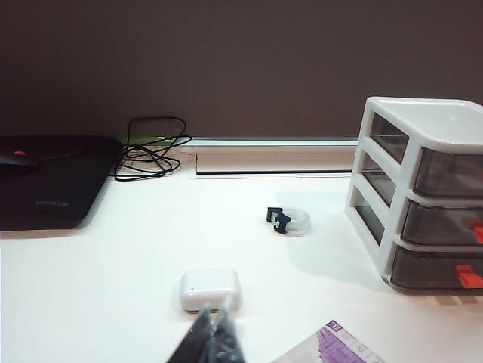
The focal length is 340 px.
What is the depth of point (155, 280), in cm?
34.0
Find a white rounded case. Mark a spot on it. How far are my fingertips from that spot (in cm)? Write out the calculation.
Where the fingertips would meet: at (214, 320), depth ≈ 9.5 cm
White rounded case: at (210, 289), depth ≈ 30.3 cm
Ahead = object depth - fingertip depth = 30.3 - 9.5 = 20.8 cm
Right of the fingertips ≈ -2.4 cm
Down from the fingertips ≈ 5.6 cm
Total distance = √(ahead² + right² + down²) = √(20.8² + (-2.4)² + 5.6²) = 21.7 cm
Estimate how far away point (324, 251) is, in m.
0.395
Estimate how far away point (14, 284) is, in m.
0.324
